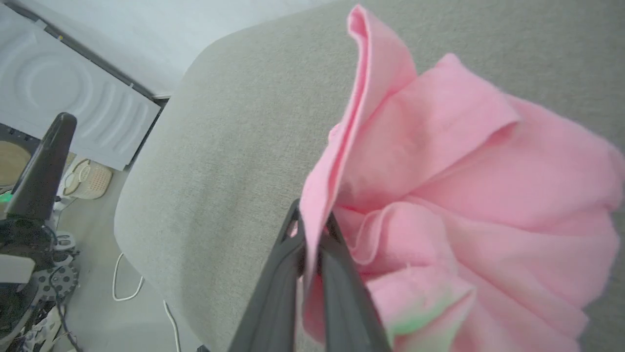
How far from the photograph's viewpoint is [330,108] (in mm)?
233

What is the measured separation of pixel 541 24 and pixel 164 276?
0.437 m

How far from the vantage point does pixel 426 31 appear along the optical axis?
222mm

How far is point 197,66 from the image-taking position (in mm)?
502

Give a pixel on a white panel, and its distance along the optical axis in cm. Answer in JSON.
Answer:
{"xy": [63, 97], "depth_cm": 110.5}

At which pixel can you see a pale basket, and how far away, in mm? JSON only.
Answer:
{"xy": [91, 178], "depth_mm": 1335}

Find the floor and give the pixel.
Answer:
(97, 322)

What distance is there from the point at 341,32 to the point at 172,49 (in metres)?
0.935

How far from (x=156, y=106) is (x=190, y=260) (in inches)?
65.13

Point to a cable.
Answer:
(115, 298)

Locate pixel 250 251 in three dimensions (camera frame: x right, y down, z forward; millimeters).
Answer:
(-56, 71, 224)

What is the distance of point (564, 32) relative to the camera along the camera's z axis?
0.160 meters

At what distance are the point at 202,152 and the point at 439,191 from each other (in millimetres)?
288

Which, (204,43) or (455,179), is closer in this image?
(455,179)

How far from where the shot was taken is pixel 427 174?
13.8cm

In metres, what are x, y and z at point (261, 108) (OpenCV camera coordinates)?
(-0.059, -0.080, 0.290)

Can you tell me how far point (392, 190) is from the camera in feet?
0.453

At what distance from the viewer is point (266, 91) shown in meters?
0.302

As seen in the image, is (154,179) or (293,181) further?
(154,179)

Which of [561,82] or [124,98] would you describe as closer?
[561,82]

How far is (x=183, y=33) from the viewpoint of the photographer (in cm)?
80.7
